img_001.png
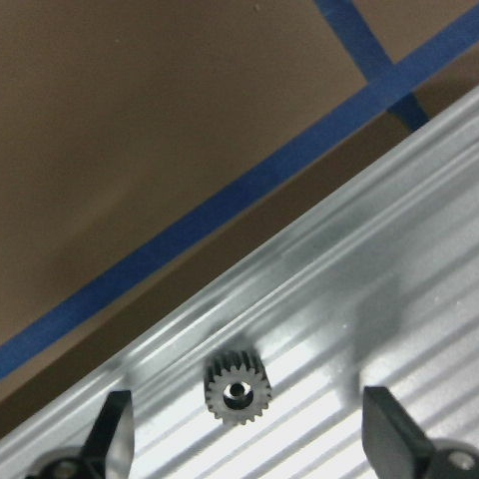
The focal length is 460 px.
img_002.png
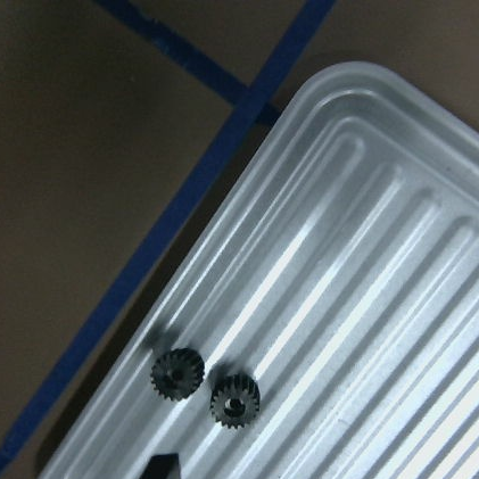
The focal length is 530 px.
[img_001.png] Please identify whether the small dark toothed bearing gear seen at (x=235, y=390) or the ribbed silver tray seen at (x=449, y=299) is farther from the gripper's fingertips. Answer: ribbed silver tray
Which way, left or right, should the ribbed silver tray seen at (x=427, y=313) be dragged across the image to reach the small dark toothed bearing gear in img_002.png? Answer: left
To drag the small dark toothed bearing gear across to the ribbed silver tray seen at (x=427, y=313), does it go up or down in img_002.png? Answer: up
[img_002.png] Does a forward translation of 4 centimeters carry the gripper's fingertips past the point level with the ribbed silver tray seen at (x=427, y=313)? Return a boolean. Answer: false
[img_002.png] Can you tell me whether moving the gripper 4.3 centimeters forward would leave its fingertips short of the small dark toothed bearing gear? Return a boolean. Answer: true
